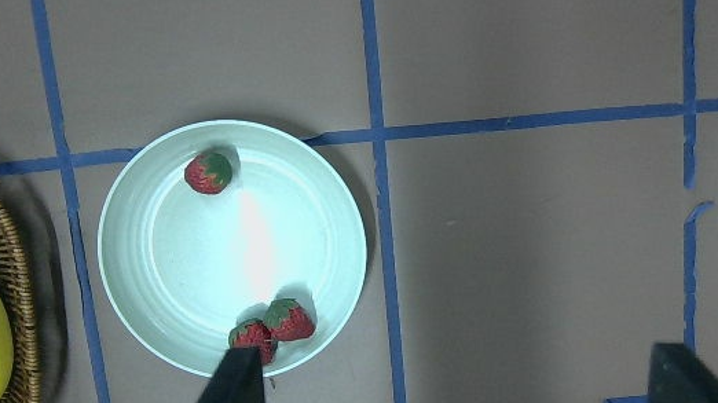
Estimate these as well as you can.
[INFO] L/R offset to the strawberry near <285, 318>: left by 0.110 m
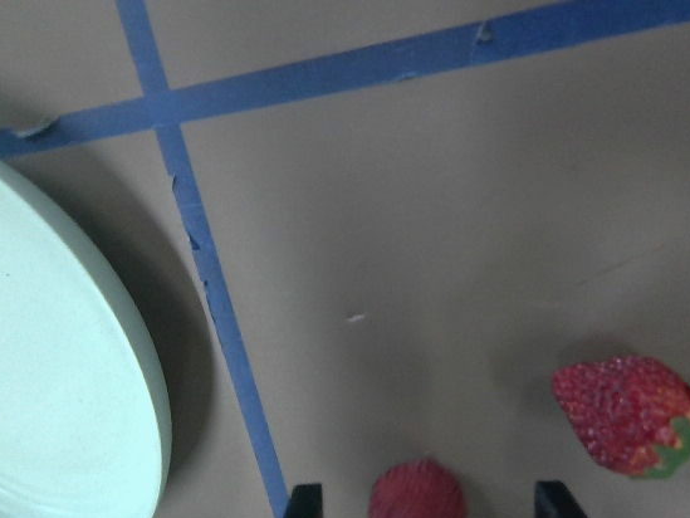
[INFO] L/R offset to the strawberry near <631, 411>: right by 0.049 m
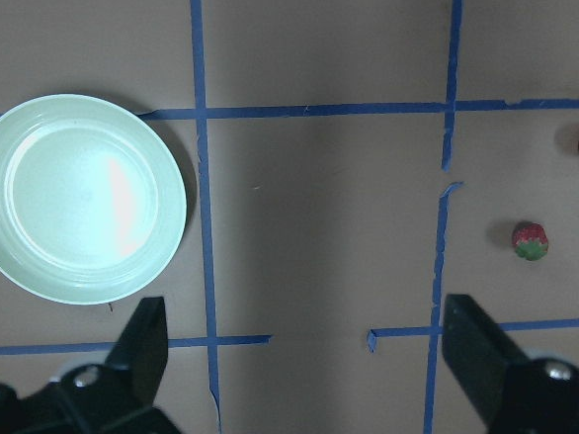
[INFO] L/R offset to the strawberry: right by 0.236 m
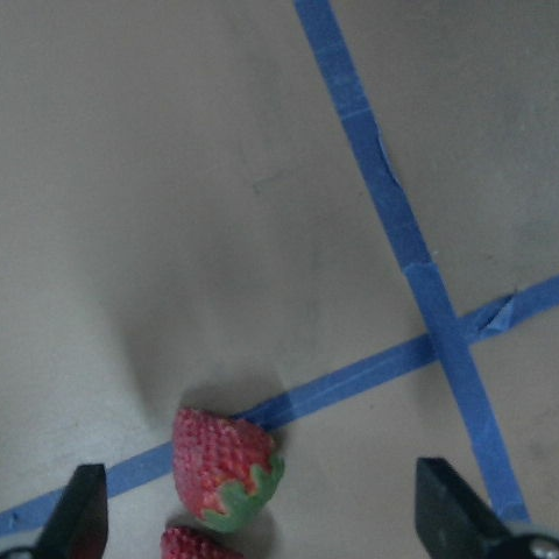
[INFO] L/R offset to the strawberry near <230, 468>: left by 0.009 m
